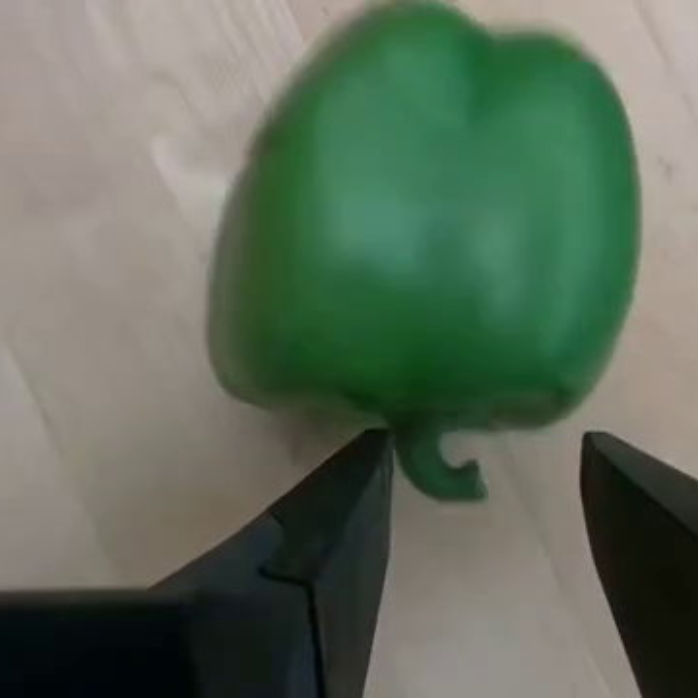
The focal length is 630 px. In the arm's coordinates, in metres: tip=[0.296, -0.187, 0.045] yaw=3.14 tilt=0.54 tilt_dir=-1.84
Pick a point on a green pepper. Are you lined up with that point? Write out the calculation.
Green pepper: pixel (423, 268)
Where the gripper would land: (443, 457)
Offset right in the image ≈ -0.016 m
Offset up in the image ≈ 0.027 m
Image right, in the arm's axes = (cos(yaw), sin(yaw)) = (cos(3.14), sin(3.14)) = (-1.000, 0.002)
Image up, in the arm's axes = (-sin(yaw), cos(yaw)) = (-0.002, -1.000)
Move = offset right × image right + offset up × image up = -0.016 × (-1.000, 0.002) + 0.027 × (-0.002, -1.000) = (0.016, -0.027) m
Target = tip + move = (0.296, -0.187) + (0.016, -0.027) = (0.312, -0.214) m
Length of the move = √(0.016² + (-0.027)²) = 0.031 m
Lined up (within 0.02 m)? 0.031 ≥ 0.02, so no
